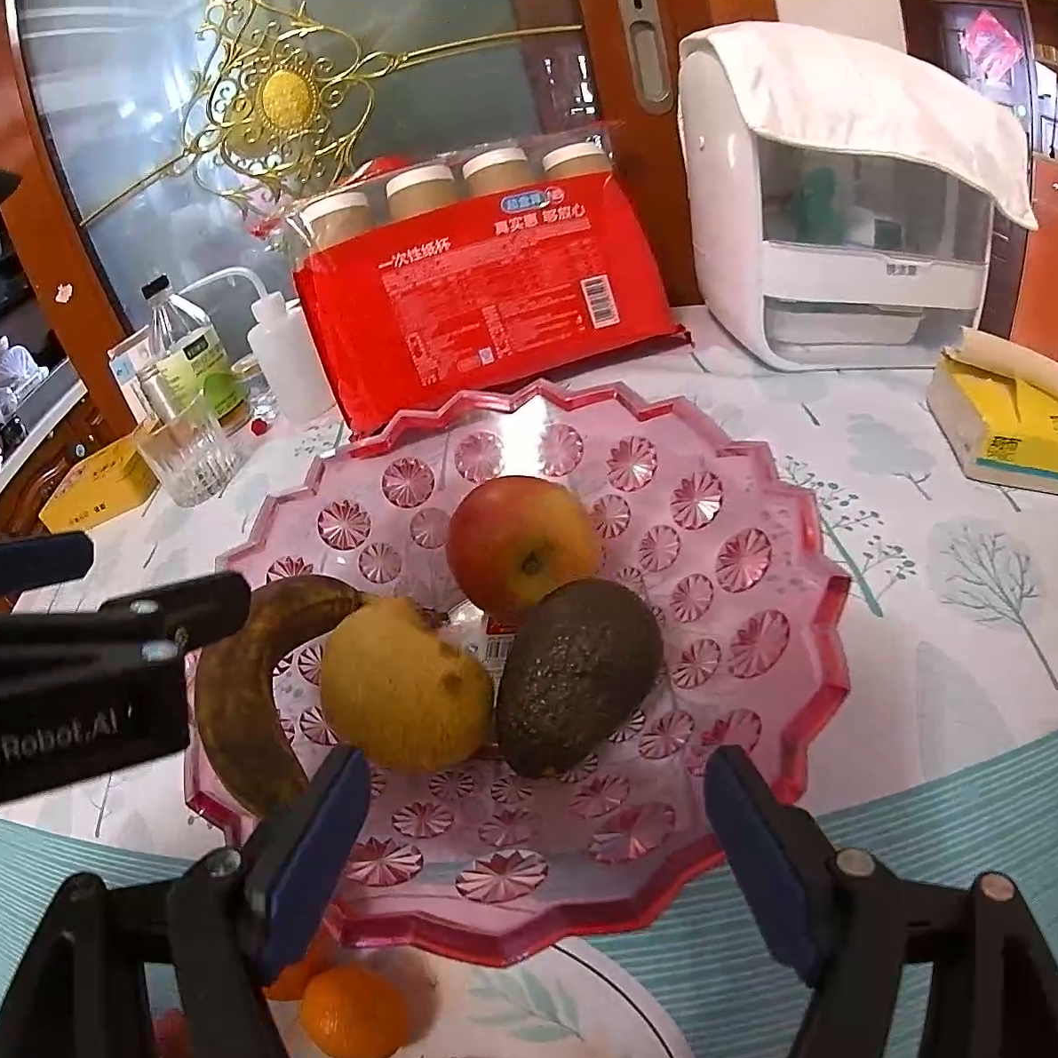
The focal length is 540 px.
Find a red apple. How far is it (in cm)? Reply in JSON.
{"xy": [522, 537], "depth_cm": 22.8}
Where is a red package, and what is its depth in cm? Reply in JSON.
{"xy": [492, 289], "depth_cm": 35.1}
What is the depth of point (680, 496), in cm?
25.0
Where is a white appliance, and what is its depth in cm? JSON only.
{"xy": [847, 225], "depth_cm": 27.4}
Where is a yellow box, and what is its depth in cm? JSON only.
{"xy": [113, 481], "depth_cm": 42.9}
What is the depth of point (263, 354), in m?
0.416
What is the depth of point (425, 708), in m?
0.179
